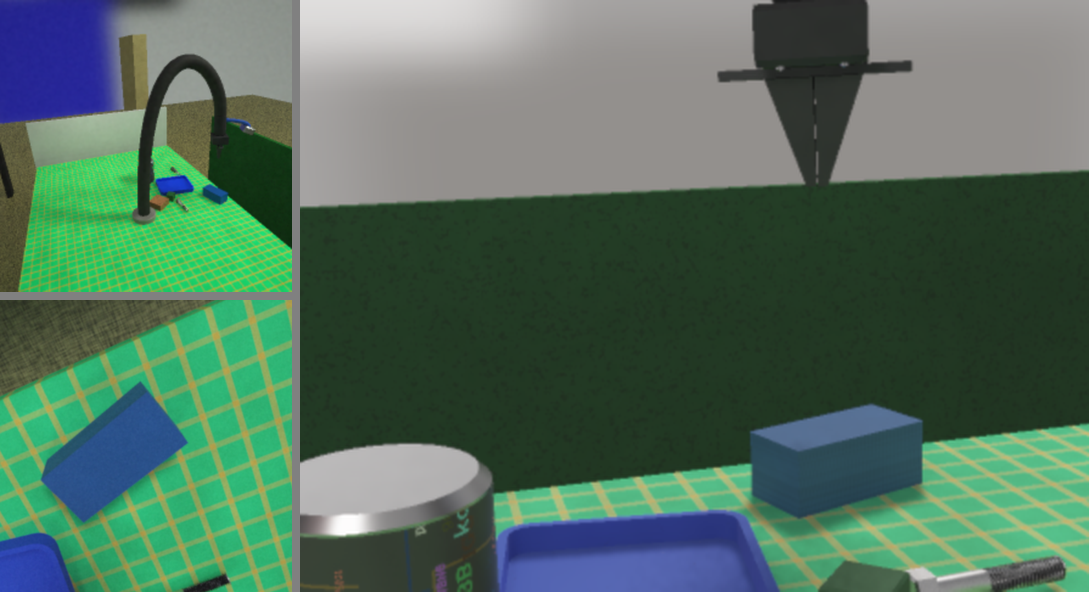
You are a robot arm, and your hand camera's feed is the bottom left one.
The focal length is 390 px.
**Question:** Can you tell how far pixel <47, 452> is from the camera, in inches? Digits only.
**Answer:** 12

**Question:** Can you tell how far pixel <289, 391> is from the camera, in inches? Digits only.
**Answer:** 12

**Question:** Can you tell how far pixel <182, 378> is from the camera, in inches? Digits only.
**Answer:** 11

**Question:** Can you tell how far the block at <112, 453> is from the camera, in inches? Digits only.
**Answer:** 10

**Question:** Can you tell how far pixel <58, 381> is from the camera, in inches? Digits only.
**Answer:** 11

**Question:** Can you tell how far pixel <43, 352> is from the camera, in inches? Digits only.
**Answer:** 37

